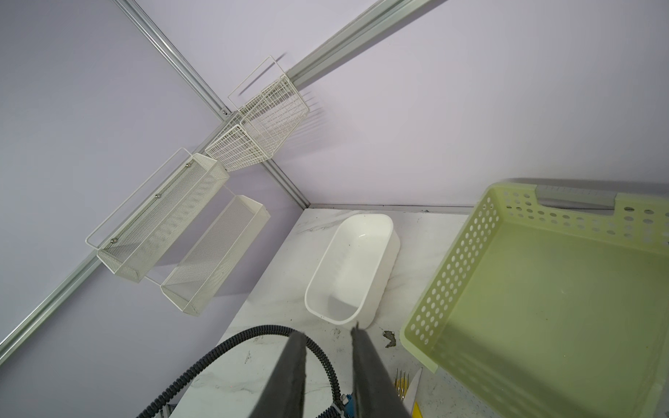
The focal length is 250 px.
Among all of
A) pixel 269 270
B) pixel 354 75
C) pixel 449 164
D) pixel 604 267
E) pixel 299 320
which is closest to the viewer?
pixel 604 267

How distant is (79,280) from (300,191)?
2.152ft

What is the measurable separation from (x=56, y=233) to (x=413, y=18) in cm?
84.3

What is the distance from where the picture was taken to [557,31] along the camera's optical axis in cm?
27.8

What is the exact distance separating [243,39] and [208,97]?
0.293 meters

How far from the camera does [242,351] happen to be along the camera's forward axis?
65.9cm

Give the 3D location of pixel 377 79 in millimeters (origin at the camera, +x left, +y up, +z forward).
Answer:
(-76, 215, 433)

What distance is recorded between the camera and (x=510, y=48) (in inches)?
12.23

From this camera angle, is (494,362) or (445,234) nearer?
(494,362)

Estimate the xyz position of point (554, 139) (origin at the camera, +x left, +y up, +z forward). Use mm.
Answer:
(-316, 93, 364)

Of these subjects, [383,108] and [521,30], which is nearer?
[521,30]

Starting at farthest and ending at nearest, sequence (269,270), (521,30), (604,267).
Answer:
(269,270) > (604,267) > (521,30)

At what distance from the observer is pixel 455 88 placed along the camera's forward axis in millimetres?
379

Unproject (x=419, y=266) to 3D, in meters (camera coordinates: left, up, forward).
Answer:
(-0.170, -0.109, 0.507)

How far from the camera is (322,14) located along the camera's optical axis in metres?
0.390

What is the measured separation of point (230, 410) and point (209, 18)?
82.6cm

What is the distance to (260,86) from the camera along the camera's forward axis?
606 mm

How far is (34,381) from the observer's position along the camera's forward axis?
1.757 feet

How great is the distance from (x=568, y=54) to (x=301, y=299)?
639 mm

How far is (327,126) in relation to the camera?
59.6 centimetres

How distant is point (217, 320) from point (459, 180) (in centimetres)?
79.7

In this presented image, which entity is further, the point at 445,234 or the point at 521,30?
the point at 445,234

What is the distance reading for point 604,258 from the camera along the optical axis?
0.348 meters
